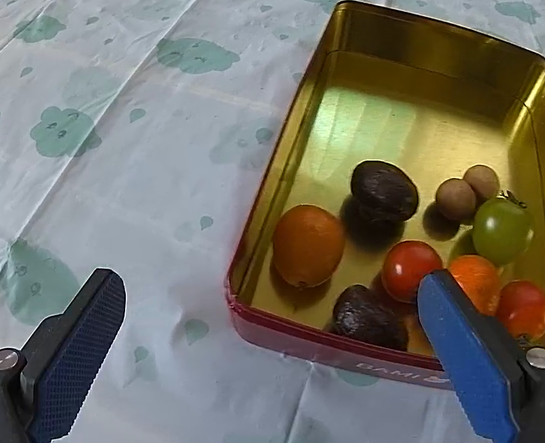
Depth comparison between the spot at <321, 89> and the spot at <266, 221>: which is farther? spot at <321, 89>
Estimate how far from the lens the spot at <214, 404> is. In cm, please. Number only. 17.9
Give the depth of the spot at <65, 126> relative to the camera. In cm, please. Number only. 26.4
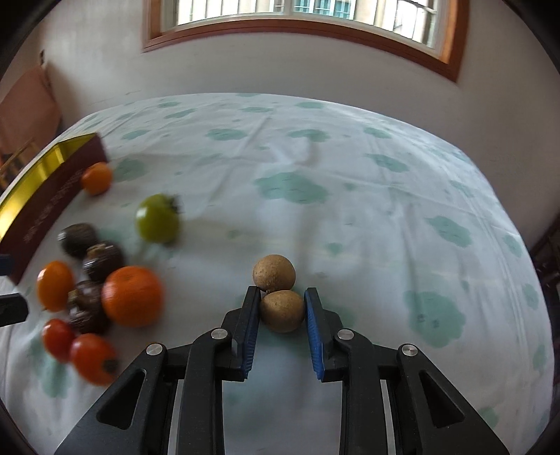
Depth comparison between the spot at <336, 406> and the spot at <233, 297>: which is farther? spot at <233, 297>
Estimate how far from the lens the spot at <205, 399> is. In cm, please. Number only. 4.7
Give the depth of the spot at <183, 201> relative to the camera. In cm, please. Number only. 18.1
